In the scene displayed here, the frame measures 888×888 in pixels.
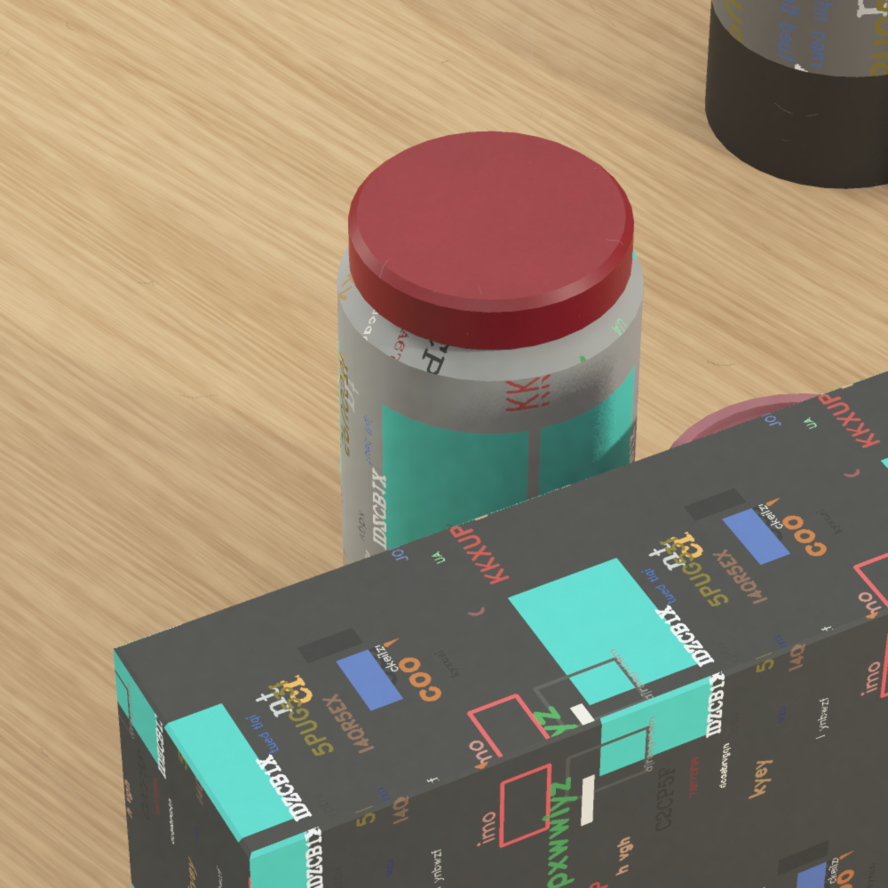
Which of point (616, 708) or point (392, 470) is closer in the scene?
point (616, 708)

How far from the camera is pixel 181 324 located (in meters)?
1.05

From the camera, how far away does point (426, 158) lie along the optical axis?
2.930ft

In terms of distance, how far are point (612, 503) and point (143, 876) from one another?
0.395ft

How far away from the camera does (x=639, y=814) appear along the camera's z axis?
74.3cm

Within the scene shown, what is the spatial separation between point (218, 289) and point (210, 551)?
10.6 centimetres

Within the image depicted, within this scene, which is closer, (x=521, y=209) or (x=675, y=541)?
(x=675, y=541)

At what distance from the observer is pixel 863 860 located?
2.592 ft

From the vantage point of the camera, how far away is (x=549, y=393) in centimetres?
87.1

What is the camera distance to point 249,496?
1.00 m

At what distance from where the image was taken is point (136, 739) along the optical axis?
0.74 m

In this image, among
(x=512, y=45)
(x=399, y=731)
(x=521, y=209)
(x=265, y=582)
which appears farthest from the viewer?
(x=512, y=45)

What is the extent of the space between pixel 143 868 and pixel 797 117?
1.306ft

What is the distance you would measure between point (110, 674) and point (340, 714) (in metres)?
0.24

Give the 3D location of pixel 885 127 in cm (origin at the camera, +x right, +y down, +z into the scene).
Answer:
(12.5, -9.0, 108.5)

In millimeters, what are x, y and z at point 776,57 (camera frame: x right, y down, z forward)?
(94, -109, 1074)

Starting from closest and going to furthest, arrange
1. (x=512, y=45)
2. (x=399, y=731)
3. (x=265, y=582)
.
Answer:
1. (x=399, y=731)
2. (x=265, y=582)
3. (x=512, y=45)

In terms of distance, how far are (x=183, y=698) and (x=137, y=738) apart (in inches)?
0.82

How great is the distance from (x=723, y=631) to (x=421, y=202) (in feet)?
0.59

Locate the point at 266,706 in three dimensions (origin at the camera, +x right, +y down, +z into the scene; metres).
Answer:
(-0.033, 0.050, 0.721)

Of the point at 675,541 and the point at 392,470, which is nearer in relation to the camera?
the point at 675,541

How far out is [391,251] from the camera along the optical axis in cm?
86.7

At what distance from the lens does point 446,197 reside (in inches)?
34.73
